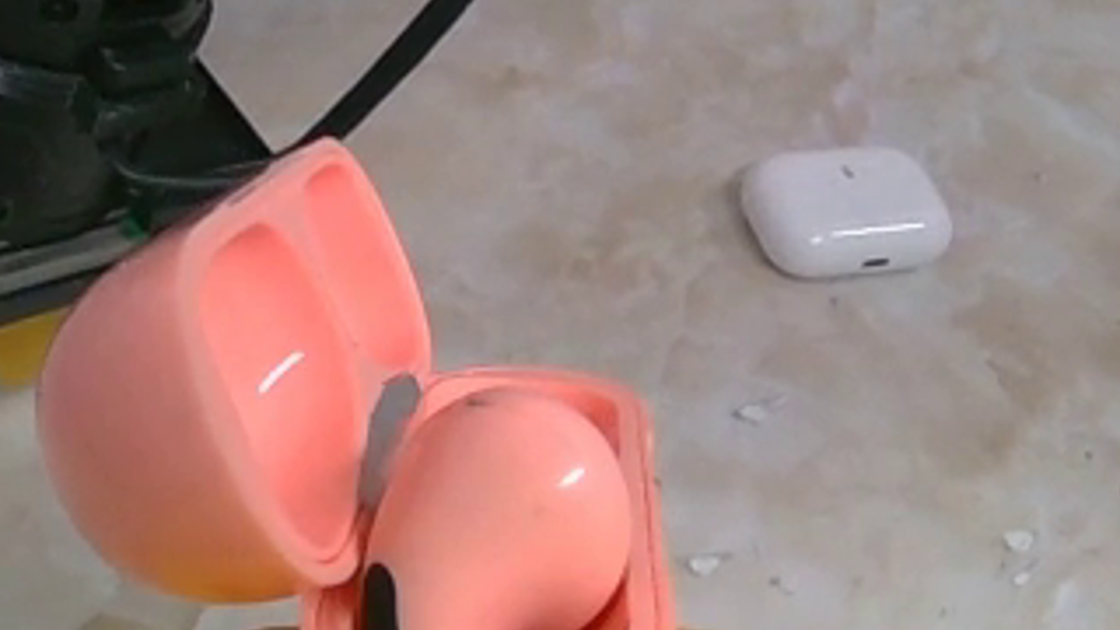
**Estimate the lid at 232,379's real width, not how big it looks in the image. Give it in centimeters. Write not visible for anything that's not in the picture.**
2.7

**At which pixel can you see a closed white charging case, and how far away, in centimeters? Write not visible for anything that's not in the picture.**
845,215, 40.2 cm

